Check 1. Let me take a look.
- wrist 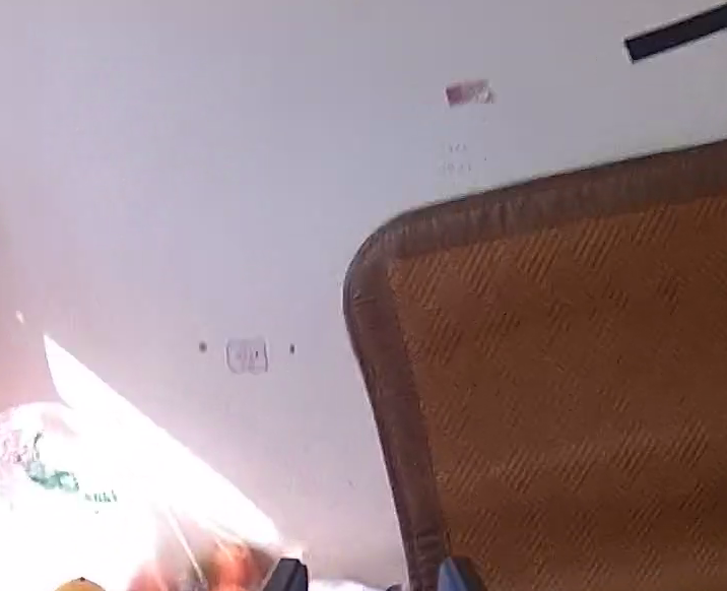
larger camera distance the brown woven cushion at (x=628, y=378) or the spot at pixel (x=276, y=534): spot at pixel (x=276, y=534)
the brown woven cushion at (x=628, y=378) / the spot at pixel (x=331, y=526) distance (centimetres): 26
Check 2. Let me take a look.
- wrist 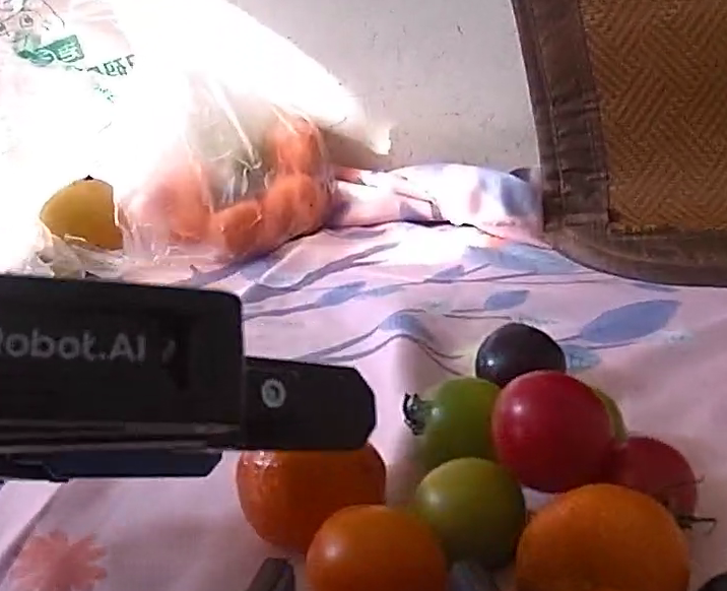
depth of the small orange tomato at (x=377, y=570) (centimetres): 15
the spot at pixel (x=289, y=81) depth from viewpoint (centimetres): 47
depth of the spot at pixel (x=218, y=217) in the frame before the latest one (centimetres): 59
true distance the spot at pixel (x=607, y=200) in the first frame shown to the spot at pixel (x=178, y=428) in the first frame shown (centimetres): 39
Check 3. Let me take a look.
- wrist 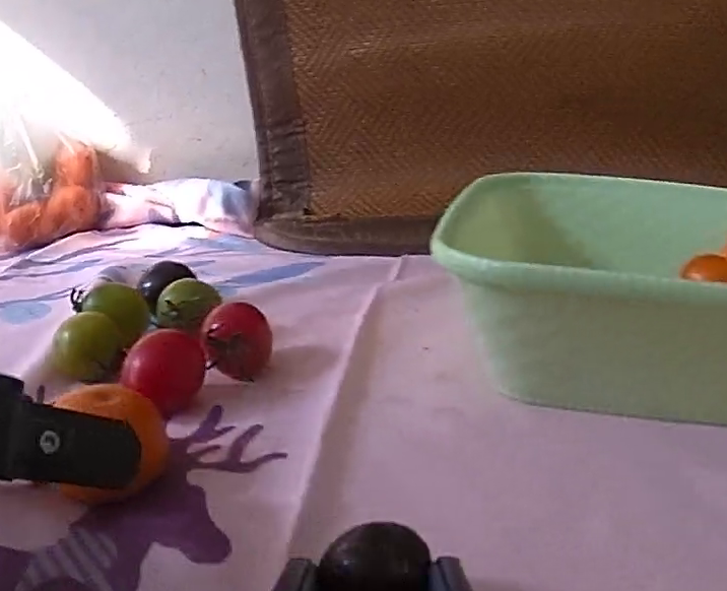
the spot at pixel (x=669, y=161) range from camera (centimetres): 47
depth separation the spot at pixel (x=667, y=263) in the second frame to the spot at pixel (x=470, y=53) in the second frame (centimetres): 9
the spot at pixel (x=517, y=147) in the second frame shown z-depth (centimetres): 44
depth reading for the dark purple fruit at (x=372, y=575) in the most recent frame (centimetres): 13
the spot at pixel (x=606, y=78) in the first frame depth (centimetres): 50
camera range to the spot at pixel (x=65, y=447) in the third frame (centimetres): 15
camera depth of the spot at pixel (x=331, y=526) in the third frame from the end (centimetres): 59
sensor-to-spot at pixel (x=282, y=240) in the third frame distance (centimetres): 47
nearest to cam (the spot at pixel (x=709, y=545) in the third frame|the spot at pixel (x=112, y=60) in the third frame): spot at pixel (x=709, y=545) in the third frame
